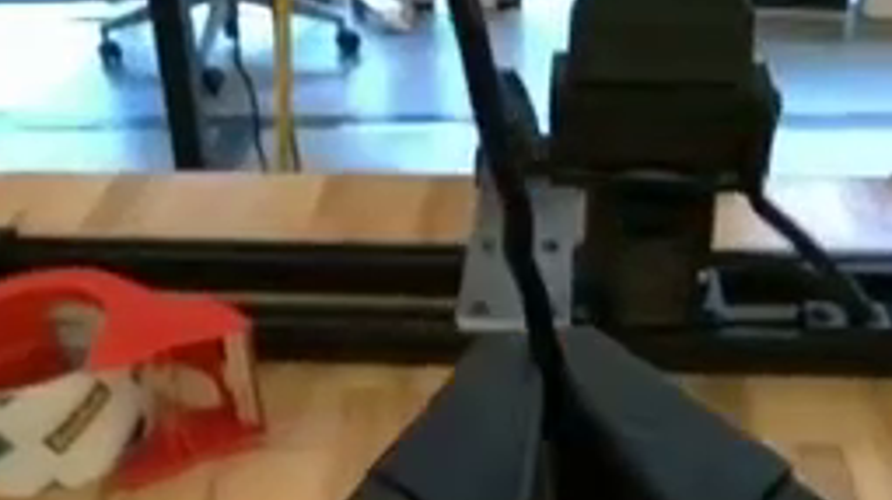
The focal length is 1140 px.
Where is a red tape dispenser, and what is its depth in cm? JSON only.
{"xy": [92, 368], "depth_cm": 42.9}
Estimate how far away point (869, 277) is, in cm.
51.2
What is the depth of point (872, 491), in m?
0.42
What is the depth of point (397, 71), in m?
3.00
